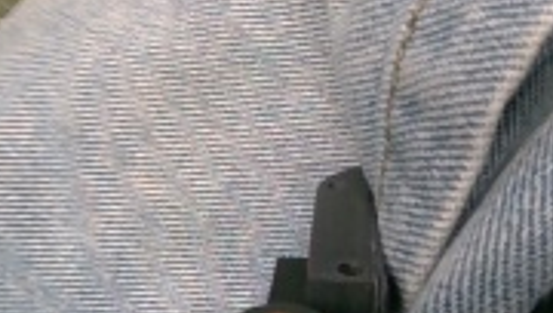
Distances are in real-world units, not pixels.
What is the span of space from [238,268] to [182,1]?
51 mm

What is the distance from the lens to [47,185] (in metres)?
0.140

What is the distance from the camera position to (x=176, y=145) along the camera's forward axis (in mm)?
129

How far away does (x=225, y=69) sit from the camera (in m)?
0.124

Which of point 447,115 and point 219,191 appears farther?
point 219,191

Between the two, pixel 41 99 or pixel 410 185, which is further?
pixel 41 99

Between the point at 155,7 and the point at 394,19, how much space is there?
0.063 m

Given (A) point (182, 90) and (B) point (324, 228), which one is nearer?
(B) point (324, 228)

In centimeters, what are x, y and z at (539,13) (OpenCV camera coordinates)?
(3.0, -1.6, 7.4)

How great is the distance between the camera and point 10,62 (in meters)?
0.152

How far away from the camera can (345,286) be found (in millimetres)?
81

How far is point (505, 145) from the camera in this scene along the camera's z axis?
3.22 inches

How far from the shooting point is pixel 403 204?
0.276 feet

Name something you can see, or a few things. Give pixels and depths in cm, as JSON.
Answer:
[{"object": "denim garment", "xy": [167, 127], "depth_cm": 13.0}]

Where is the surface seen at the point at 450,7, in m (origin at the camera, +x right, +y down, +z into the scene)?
(0.021, -0.018, 0.080)

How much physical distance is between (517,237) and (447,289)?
0.40 inches

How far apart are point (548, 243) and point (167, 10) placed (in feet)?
0.284

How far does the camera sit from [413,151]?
0.083 meters
